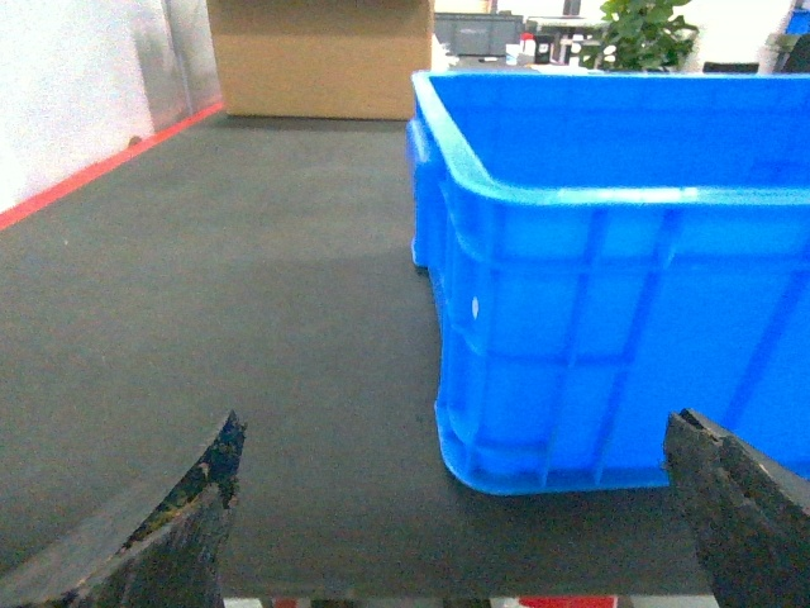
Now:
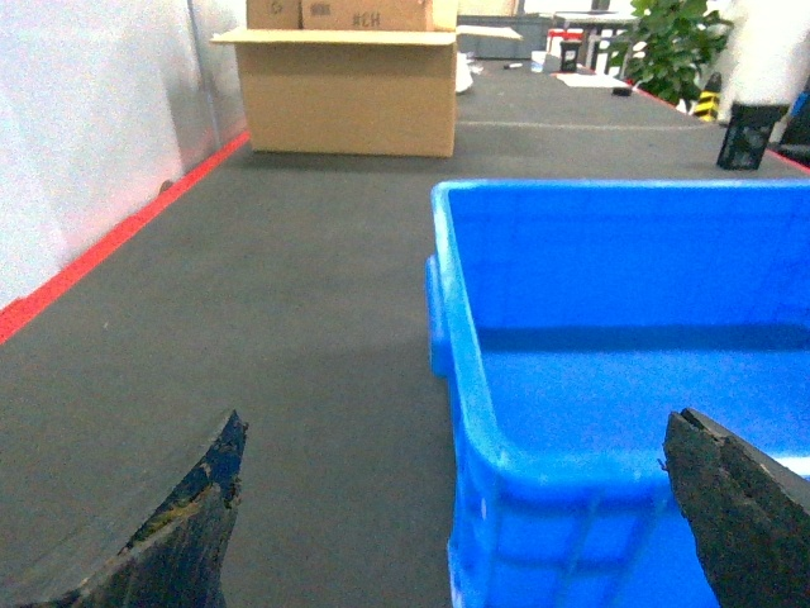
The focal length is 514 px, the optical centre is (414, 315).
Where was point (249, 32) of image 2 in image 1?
out of view
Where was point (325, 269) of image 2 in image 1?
[302, 200]
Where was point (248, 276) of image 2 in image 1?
[221, 206]
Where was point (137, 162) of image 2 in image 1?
[103, 108]
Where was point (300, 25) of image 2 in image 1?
out of view
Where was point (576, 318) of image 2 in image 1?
hidden
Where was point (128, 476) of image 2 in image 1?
[87, 360]
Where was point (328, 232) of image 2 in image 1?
[304, 173]
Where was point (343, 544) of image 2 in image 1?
[322, 410]
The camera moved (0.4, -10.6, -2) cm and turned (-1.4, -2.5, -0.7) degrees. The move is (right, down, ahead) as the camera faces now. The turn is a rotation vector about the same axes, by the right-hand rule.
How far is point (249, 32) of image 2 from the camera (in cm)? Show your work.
Same point in image 1: out of view, so can't triangulate
Estimated depth ≈ 98.3 cm
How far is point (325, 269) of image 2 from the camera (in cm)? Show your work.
Same point in image 1: (302, 200)
Lens distortion: small
With the camera's turn undone = (302, 200) rotated by (1.4, 2.5, 0.7) degrees = (326, 187)
Parallax in y = 187 − 269 = -82 px
Pixels from centre = 187 − 315 = -128 px
Depth = (focal length × move down − pixels from centre × move ahead) / parallax = (514 × (-10.6) − (-128) × (-2)) / (-82) = (-5448.4 − 256) / (-82) = -5704.4 / (-82) = 69.6 cm
